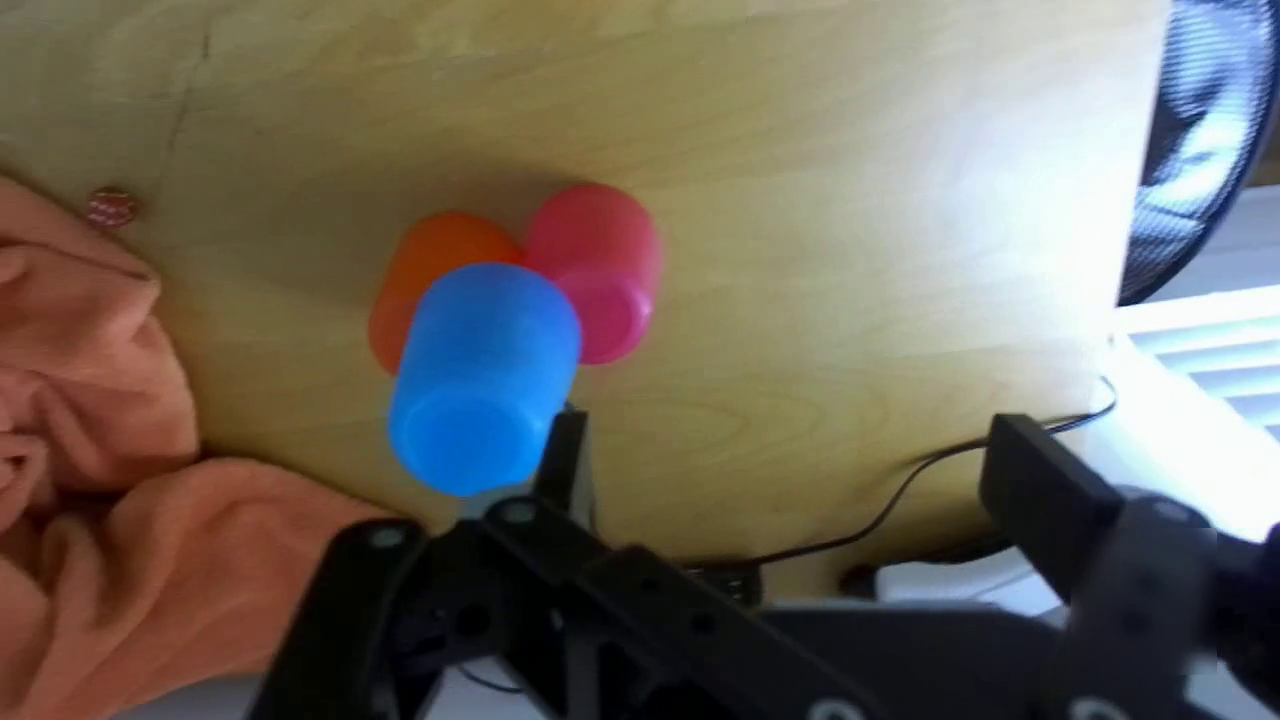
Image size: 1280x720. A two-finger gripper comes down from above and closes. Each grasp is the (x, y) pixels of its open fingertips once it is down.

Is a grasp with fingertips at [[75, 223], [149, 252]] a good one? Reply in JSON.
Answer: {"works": false, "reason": "misses"}

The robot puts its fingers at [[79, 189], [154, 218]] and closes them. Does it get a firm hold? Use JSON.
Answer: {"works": true}

